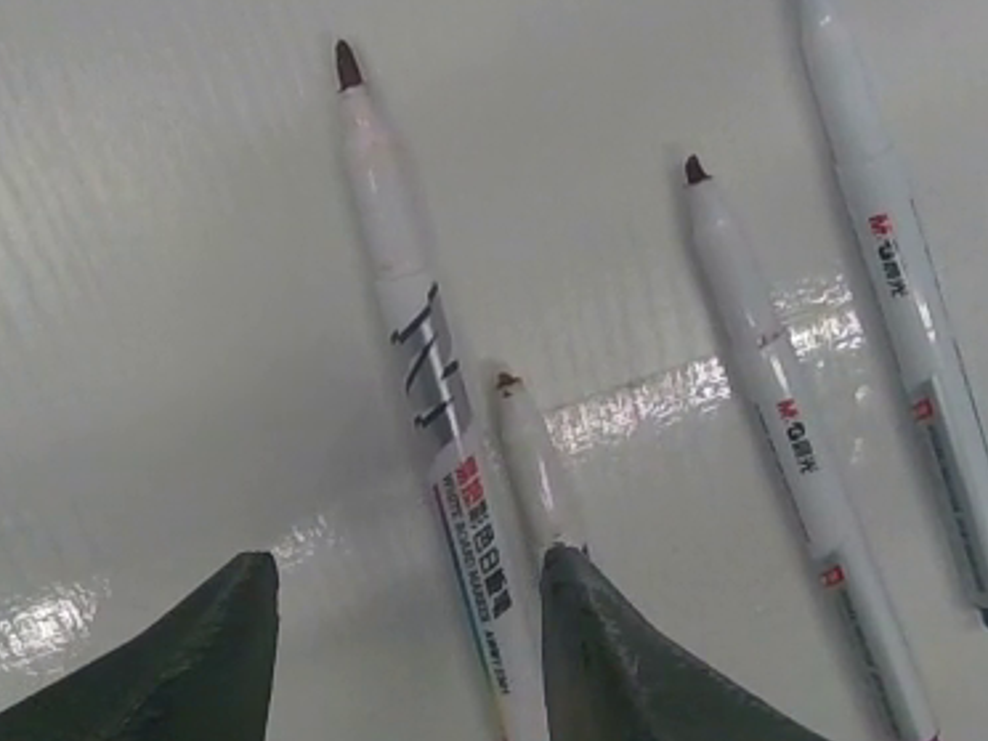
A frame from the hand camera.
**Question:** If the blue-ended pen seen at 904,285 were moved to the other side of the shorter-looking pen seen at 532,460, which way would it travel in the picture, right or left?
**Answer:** Left.

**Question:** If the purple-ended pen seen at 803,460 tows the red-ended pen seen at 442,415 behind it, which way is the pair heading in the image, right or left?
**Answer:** Right.

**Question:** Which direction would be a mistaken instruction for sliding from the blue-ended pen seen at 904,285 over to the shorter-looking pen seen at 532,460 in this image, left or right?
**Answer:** Right.

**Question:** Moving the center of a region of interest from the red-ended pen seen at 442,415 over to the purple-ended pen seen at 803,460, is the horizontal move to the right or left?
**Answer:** Right.

